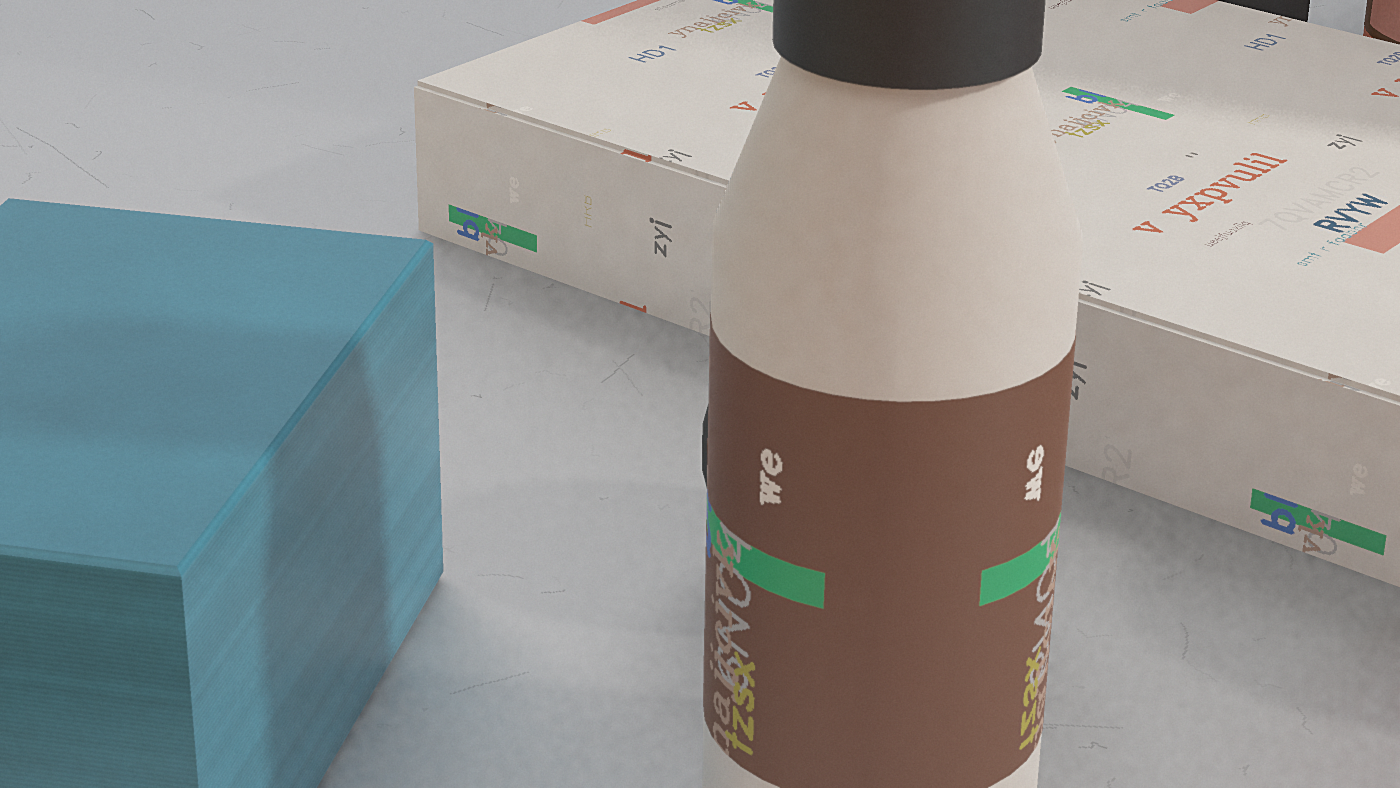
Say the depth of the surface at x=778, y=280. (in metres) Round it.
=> 0.30m
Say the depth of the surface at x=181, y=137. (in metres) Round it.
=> 0.56m
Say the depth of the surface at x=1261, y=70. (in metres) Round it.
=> 0.51m
